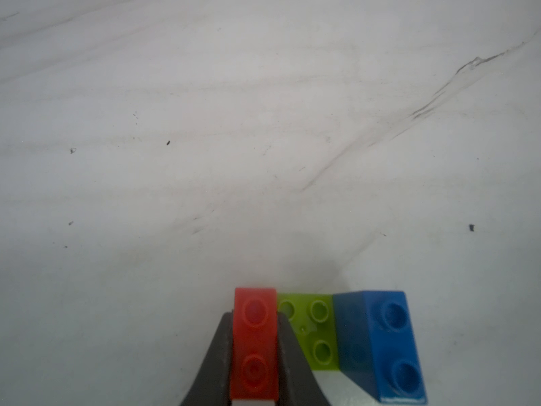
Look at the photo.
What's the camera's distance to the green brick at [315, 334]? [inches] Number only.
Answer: 4.2
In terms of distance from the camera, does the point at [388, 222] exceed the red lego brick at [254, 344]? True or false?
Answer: true
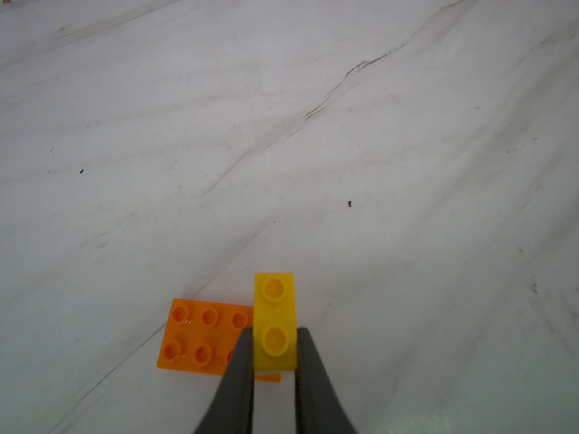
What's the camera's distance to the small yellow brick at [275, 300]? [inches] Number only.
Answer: 3.3
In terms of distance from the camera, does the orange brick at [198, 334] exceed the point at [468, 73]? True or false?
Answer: false
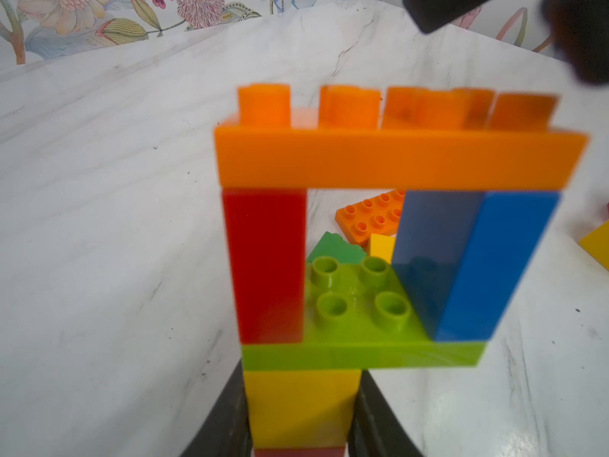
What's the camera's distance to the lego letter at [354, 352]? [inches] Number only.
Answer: 2.6
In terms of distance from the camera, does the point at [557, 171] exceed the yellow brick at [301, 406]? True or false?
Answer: false
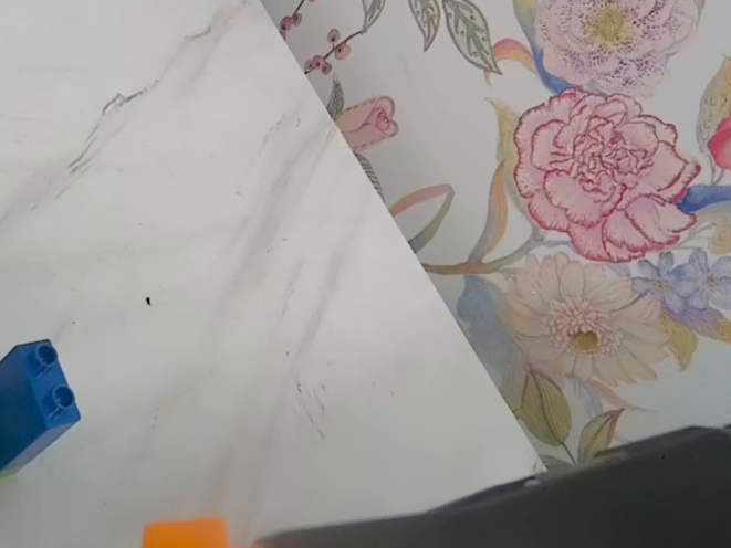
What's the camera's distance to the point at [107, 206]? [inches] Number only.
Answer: 15.7
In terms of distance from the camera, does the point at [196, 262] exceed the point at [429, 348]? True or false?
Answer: false
